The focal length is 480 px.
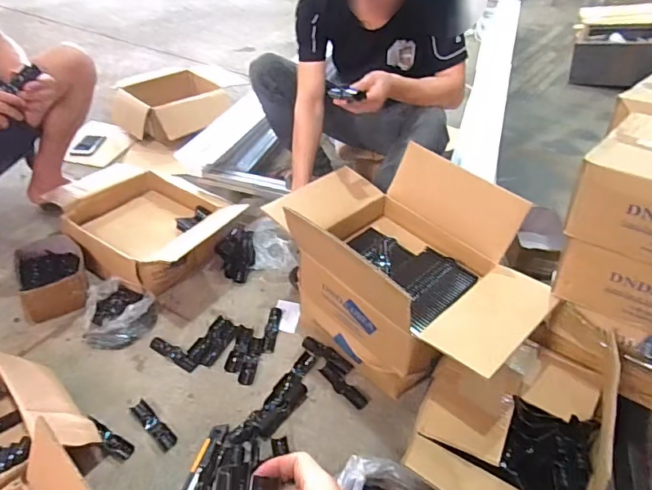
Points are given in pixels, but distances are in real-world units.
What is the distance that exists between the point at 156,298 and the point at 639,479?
107.5 centimetres

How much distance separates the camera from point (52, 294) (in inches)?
45.63

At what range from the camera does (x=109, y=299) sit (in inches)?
46.09

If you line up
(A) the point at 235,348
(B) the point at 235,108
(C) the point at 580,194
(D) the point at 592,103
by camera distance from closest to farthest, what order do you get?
1. (C) the point at 580,194
2. (A) the point at 235,348
3. (B) the point at 235,108
4. (D) the point at 592,103

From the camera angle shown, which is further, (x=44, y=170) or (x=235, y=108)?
(x=235, y=108)

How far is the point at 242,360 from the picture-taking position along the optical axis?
1072 mm

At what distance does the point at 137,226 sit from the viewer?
132.5cm

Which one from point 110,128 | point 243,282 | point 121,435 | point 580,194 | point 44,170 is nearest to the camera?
point 580,194

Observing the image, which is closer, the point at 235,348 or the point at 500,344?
the point at 500,344

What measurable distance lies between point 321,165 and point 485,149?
1.735 ft

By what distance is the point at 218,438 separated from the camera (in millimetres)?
923

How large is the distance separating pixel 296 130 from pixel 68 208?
2.100ft

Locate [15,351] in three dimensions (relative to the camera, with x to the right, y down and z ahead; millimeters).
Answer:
(-700, 241, 1081)

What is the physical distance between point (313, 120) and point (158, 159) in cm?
68.0

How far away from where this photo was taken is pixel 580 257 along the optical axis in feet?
2.643

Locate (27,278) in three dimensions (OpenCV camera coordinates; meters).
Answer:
(-0.751, 0.085, 1.205)

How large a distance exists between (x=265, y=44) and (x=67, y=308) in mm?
1903

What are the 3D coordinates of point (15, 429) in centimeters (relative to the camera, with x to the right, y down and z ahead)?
(-58.2, 34.6, 89.8)

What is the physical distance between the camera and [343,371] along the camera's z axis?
3.493ft

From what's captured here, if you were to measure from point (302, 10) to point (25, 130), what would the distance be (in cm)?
82.7

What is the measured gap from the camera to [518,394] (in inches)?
35.02

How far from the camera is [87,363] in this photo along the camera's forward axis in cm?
106.9

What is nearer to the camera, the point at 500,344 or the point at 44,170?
the point at 500,344
